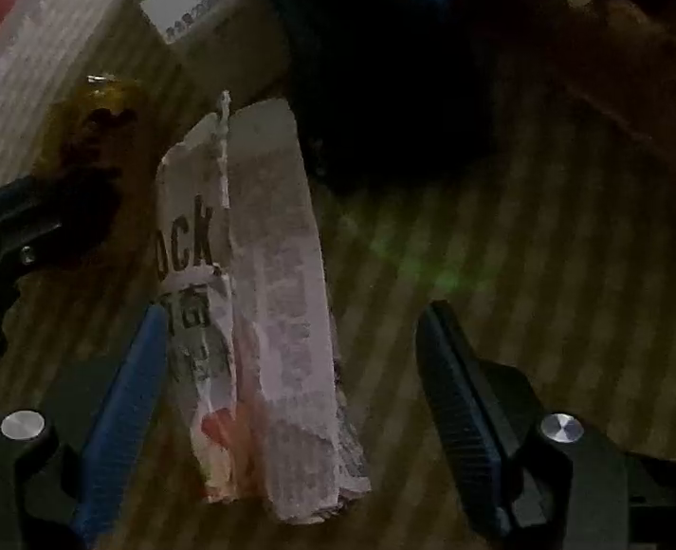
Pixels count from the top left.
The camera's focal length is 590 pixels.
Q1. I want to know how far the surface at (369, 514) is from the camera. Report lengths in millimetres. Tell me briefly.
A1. Depth: 135 mm.

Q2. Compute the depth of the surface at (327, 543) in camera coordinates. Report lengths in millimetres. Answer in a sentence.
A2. The surface at (327, 543) sits about 135 mm away.

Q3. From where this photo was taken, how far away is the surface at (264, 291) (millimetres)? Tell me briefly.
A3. Around 126 mm.

